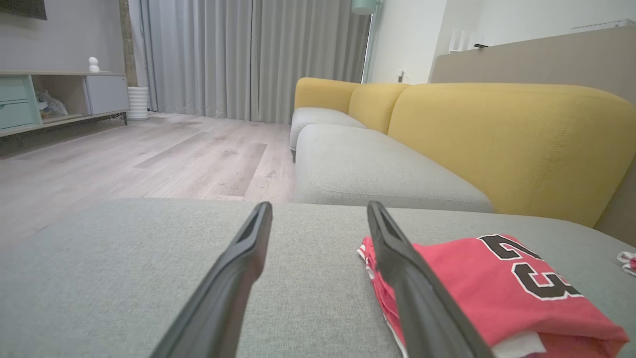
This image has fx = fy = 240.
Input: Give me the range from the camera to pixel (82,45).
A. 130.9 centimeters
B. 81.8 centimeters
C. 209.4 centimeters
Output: C
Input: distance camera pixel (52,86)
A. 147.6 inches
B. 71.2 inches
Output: B
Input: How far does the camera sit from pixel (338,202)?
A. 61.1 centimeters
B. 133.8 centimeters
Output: A
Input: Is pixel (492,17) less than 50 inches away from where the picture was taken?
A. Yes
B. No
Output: B
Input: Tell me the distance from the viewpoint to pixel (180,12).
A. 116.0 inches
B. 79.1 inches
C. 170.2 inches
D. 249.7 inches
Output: A
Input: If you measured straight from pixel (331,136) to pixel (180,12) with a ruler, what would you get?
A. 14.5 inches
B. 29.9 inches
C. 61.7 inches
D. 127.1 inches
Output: D
